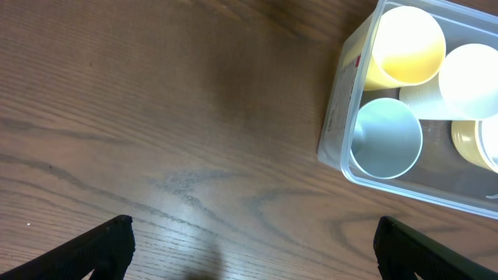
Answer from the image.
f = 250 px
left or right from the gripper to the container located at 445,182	right
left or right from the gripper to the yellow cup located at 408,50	right
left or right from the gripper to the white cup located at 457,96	right
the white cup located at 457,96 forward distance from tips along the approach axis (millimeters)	171
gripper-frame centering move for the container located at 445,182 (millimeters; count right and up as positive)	263, -128
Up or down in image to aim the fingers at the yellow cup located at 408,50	up
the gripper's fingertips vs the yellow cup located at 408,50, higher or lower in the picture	lower
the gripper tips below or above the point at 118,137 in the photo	below
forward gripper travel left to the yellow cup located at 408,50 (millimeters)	210
